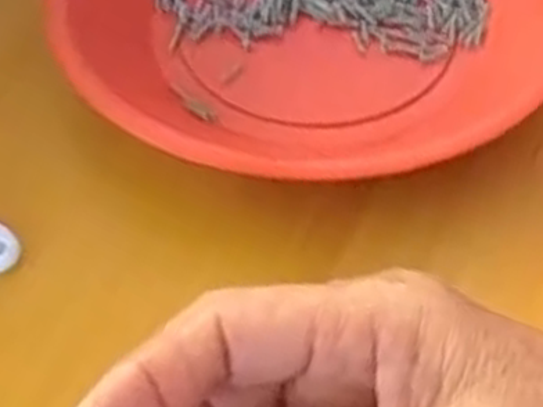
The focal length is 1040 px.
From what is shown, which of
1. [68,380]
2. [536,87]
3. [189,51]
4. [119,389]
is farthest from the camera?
[189,51]

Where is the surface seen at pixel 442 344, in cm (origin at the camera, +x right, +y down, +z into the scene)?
(3.6, 3.0, 22.0)

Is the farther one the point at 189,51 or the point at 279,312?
the point at 189,51

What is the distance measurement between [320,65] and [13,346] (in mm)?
151

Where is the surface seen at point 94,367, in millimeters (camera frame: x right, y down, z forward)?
(-53, 49, 319)

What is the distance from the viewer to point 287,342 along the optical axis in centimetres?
22.7

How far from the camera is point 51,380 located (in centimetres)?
31.7

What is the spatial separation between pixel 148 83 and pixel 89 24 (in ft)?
0.097

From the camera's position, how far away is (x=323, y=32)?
400 millimetres

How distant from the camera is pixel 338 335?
0.225 m

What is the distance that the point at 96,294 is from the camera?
0.334 m

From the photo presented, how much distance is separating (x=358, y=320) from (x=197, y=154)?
124mm

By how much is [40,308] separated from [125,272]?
0.091ft

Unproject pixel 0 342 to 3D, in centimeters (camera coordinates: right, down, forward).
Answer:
(-8.2, 4.2, 32.5)

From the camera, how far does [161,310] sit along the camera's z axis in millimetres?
328

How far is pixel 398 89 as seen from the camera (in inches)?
14.92

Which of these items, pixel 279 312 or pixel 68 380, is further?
pixel 68 380

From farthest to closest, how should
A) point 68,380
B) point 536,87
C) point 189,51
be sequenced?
point 189,51 → point 536,87 → point 68,380

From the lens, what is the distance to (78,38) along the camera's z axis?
1.186 feet

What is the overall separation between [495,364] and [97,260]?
0.529 ft

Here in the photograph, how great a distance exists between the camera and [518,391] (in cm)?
21.3

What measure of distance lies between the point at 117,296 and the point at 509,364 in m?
0.150

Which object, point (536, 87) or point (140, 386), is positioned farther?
point (536, 87)
